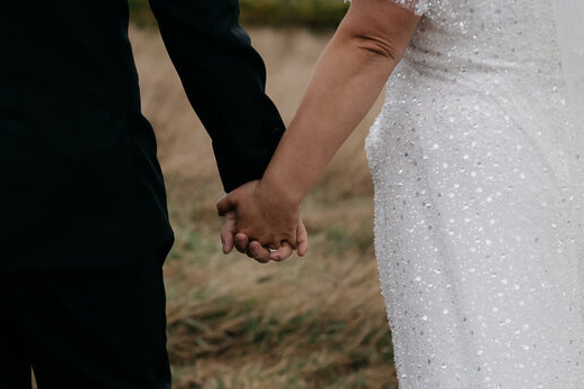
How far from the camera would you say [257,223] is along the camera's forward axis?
251 cm

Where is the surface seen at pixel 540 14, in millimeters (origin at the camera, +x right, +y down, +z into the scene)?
(521, -377, 2293)

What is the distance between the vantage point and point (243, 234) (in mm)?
2549

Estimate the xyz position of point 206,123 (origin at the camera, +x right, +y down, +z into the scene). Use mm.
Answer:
(-181, -151, 2369)

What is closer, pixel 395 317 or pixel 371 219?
pixel 395 317

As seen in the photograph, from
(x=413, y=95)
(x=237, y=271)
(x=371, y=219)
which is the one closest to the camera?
(x=413, y=95)

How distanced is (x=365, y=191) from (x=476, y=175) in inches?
224

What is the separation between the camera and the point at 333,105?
2.36m

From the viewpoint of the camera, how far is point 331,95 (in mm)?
2355

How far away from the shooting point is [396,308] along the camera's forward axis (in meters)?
2.48

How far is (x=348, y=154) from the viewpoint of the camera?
27.3 feet

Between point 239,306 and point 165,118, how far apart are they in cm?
408

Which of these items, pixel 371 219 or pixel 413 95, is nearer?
pixel 413 95

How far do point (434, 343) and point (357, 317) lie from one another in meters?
2.81

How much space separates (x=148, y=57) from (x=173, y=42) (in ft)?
30.4

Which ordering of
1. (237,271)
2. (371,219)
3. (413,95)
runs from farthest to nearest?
(371,219), (237,271), (413,95)

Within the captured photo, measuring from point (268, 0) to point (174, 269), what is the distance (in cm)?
1182

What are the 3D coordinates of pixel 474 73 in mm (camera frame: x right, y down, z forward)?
(388, -256, 2334)

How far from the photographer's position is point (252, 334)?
5156mm

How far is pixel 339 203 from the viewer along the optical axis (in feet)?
25.4

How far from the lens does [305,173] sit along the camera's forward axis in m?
2.42

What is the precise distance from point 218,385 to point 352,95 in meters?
2.55
